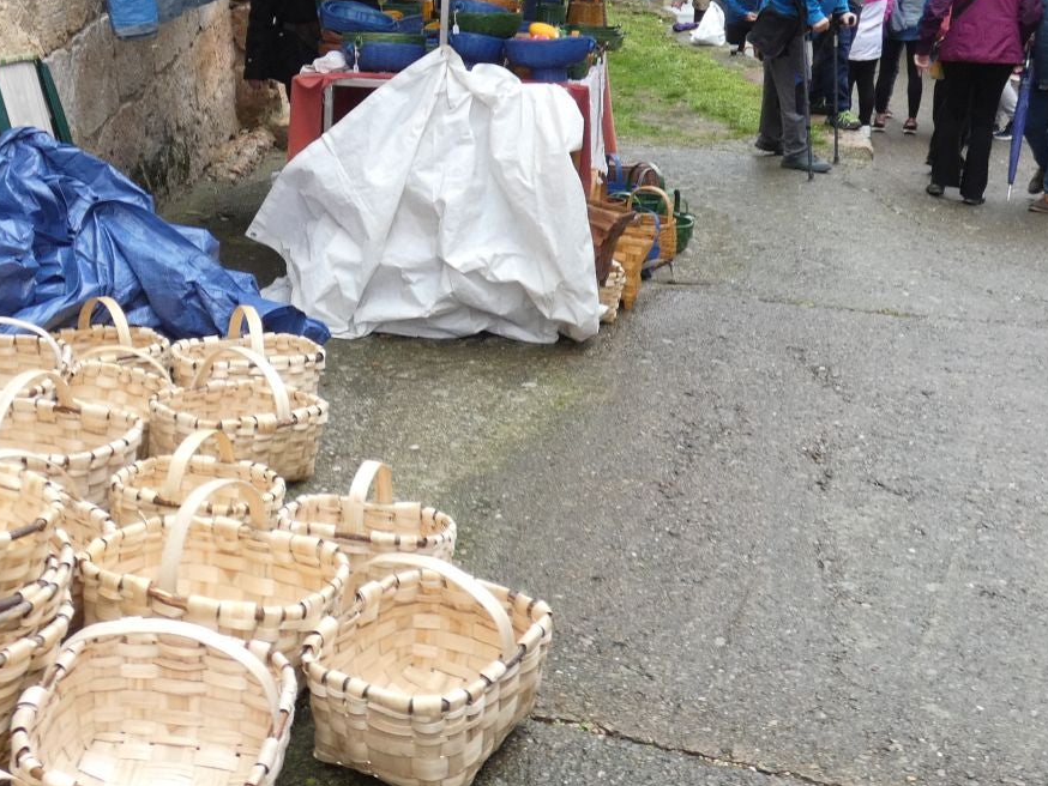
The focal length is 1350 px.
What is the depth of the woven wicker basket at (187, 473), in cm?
294.9
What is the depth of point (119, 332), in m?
3.900
